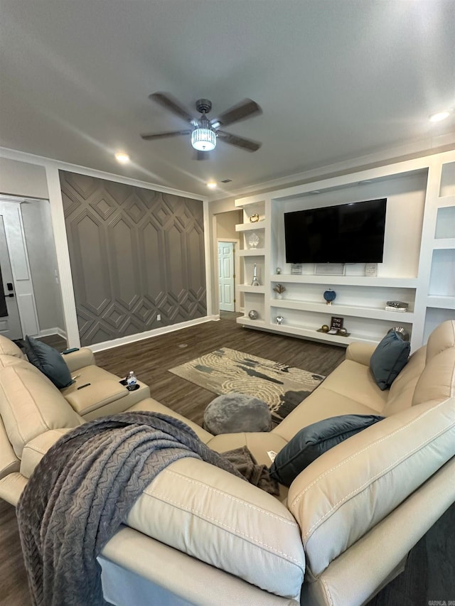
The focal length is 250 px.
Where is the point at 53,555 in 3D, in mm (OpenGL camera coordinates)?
(-453, -659, -653)

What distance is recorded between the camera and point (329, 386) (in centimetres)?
193

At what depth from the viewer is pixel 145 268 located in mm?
4637

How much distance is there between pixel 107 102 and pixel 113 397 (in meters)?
2.48

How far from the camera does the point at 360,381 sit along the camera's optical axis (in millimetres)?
1979

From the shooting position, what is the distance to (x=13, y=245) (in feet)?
14.9

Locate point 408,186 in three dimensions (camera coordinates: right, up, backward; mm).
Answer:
(2440, 1572, -3381)

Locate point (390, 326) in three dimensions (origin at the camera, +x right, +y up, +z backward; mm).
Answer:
(2425, -349, -3727)

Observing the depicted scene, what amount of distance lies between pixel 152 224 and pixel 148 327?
6.29 ft

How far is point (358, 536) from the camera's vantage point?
0.64 meters

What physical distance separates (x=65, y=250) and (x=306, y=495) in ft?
13.7

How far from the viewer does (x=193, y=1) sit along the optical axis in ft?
4.56

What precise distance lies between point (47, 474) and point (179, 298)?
460cm

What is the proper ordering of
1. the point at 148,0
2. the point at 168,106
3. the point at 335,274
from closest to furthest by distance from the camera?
the point at 148,0 < the point at 168,106 < the point at 335,274

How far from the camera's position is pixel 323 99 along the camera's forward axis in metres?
2.25

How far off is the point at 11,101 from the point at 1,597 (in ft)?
11.0

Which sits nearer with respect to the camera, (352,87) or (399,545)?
(399,545)

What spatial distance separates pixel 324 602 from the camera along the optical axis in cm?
55

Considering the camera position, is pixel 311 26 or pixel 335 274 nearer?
pixel 311 26

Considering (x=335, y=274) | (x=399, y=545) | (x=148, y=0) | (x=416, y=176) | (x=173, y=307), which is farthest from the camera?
(x=173, y=307)

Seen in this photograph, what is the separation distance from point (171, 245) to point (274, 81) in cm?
340

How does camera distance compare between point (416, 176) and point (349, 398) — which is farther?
point (416, 176)

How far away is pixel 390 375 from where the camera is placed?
1.82 meters
